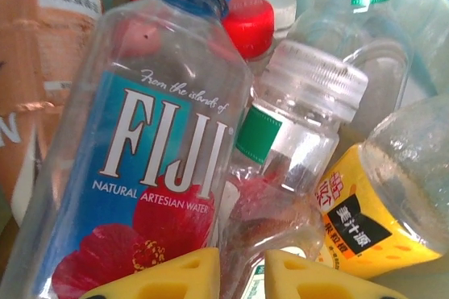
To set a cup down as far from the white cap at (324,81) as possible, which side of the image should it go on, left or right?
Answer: Left
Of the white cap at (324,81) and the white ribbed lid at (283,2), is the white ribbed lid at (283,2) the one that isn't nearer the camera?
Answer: Yes
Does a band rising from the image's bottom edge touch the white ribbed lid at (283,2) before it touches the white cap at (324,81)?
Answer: No
